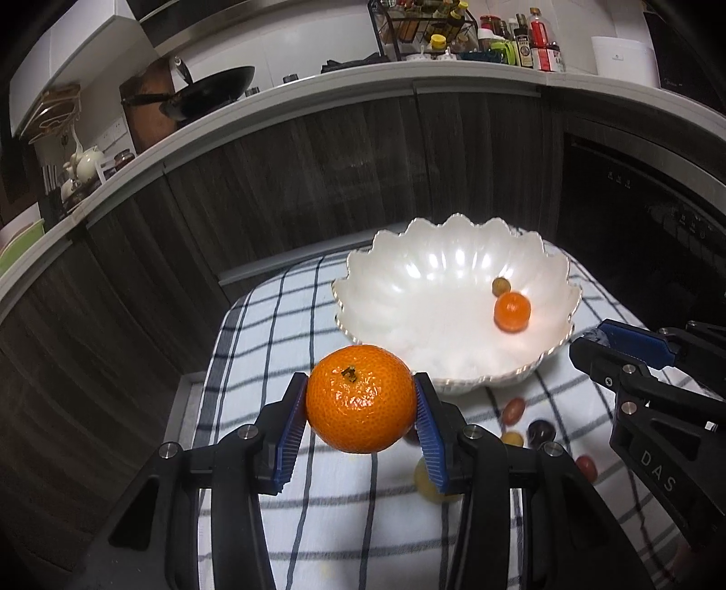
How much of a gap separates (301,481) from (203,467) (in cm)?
19.4

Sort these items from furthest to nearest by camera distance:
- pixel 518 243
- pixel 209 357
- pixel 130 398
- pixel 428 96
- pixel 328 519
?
pixel 209 357, pixel 130 398, pixel 428 96, pixel 518 243, pixel 328 519

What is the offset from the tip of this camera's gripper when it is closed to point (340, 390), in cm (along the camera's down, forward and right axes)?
(-0.6, -3.5, -0.7)

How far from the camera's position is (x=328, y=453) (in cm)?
23.8

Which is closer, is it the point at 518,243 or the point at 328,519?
the point at 328,519

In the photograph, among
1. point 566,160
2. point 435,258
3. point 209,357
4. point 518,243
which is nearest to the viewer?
point 518,243

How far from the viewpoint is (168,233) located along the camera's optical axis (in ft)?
1.879

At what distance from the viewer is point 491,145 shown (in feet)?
1.782

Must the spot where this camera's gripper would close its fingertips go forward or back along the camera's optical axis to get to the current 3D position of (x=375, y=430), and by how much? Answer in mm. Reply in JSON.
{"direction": "back", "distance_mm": 39}

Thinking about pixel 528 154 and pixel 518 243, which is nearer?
pixel 518 243

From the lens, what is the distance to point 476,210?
65.9 cm

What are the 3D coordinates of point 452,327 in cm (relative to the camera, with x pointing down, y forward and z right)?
(2.3, 31.8, 11.0)

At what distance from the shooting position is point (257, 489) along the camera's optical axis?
0.059 meters

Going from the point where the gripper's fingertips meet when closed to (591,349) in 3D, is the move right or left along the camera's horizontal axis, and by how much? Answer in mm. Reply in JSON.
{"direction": "right", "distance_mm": 124}

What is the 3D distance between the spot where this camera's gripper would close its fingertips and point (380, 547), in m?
0.159

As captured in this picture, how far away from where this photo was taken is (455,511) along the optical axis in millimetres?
173

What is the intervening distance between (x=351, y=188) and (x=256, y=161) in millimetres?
223

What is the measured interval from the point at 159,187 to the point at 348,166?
45.7cm

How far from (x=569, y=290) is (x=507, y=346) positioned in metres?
0.097

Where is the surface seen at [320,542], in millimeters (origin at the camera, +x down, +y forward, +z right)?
(195, 171, -33)

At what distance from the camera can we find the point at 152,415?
0.682 m

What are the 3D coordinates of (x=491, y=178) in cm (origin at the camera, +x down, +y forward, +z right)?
(-33.3, 60.2, 33.5)

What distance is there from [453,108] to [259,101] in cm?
41.6

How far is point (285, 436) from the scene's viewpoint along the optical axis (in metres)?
0.075

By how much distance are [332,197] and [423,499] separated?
59.4 cm

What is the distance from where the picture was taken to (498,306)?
288 millimetres

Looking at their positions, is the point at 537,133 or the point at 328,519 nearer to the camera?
the point at 328,519
